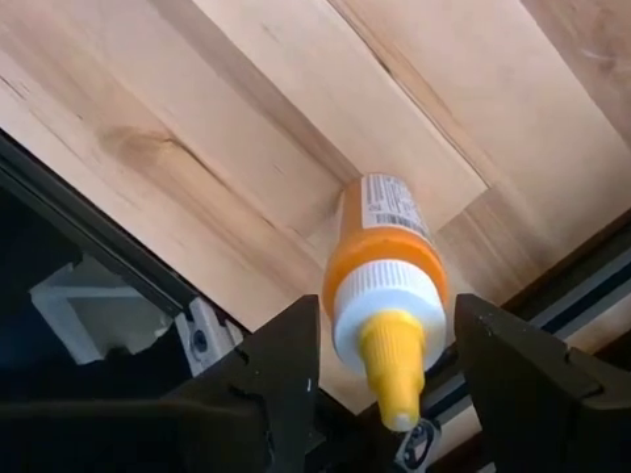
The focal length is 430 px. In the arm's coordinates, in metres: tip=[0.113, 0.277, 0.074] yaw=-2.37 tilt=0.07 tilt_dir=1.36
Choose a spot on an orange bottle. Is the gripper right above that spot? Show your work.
Orange bottle: pixel (380, 281)
Where the gripper would land: (396, 310)
Offset right in the image ≈ -0.004 m
Offset up in the image ≈ 0.013 m
Image right, in the arm's axes = (cos(yaw), sin(yaw)) = (cos(-2.37), sin(-2.37)) = (-0.717, -0.697)
Image up, in the arm's axes = (-sin(yaw), cos(yaw)) = (0.697, -0.717)
Move = offset right × image right + offset up × image up = -0.004 × (-0.717, -0.697) + 0.013 × (0.697, -0.717) = (0.012, -0.007) m
New position = tip + move = (0.113, 0.277) + (0.012, -0.007) = (0.125, 0.270) m
Distance to move = √(0.012² + (-0.007)²) = 0.014 m
Lined up (within 0.02 m)? 0.014 < 0.02, so yes
